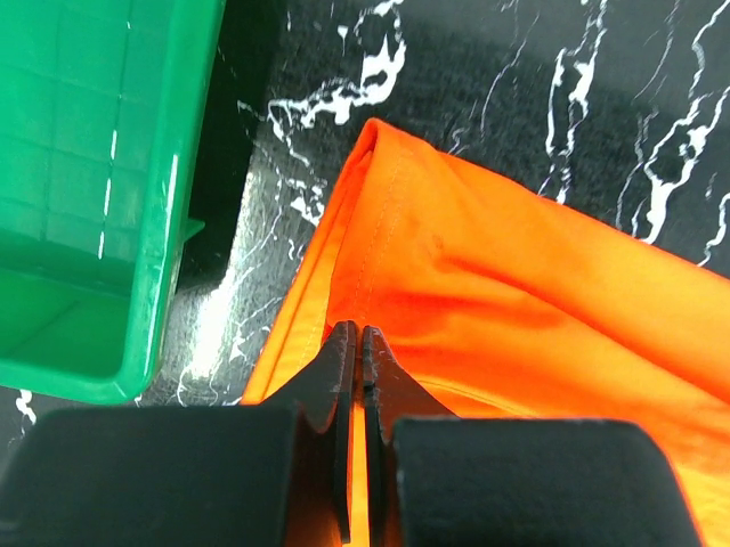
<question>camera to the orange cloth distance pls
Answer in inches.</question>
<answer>Estimated at 8.2 in.</answer>
